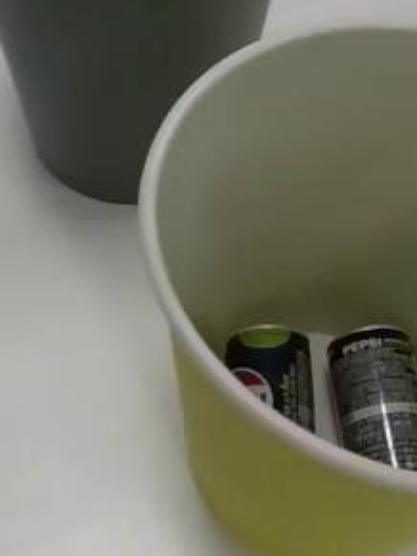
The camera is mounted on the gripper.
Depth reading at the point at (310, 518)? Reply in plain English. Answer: About 28.7 centimeters.
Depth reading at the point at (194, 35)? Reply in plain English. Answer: About 41.8 centimeters.
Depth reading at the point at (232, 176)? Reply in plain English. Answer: About 35.1 centimeters.
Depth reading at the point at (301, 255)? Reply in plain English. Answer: About 43.2 centimeters.
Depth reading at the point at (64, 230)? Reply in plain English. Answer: About 54.0 centimeters.
